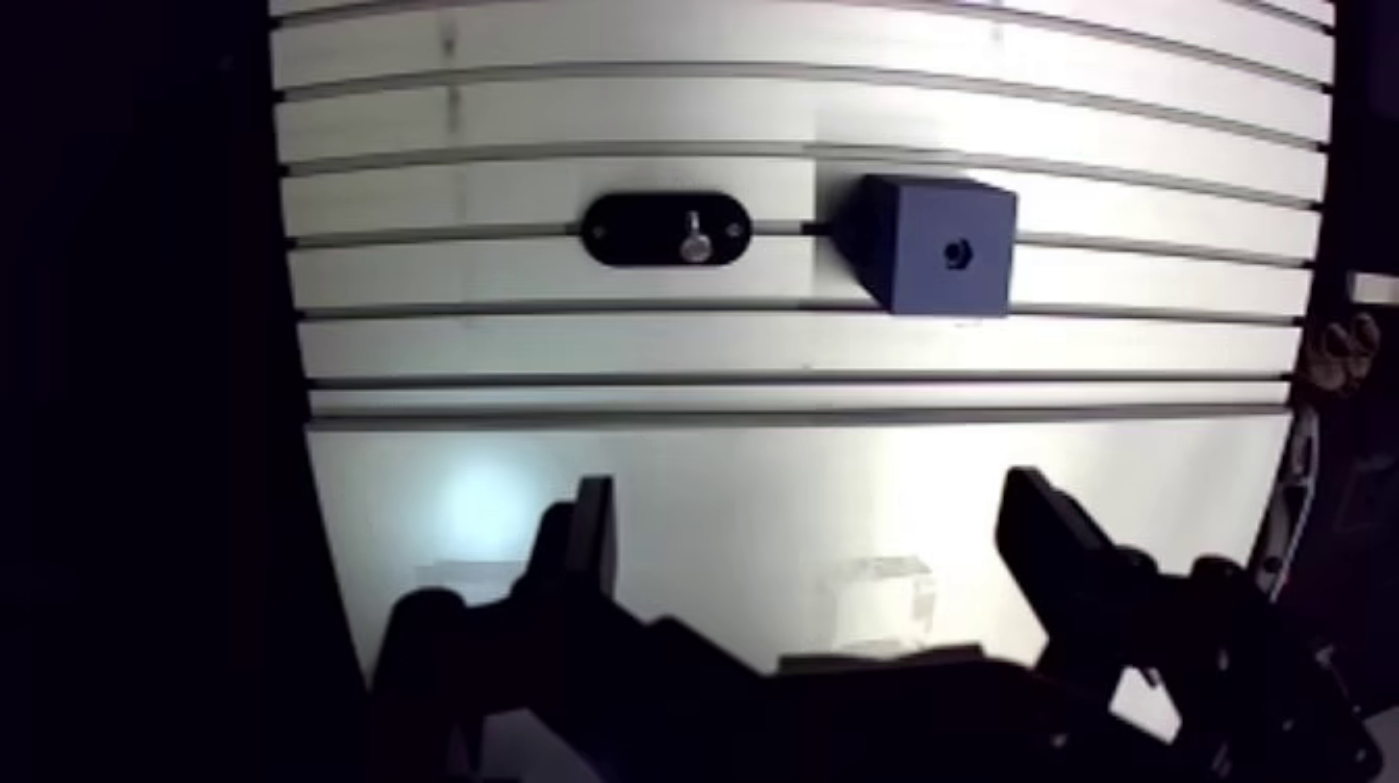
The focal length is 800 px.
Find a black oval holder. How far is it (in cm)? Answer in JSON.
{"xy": [631, 228], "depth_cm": 47.8}
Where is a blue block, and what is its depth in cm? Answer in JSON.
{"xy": [919, 217], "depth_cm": 42.1}
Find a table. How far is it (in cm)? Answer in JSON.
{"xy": [833, 344], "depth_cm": 52.1}
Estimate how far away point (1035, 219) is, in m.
0.491
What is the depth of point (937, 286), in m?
0.436
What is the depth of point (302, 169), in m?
0.472
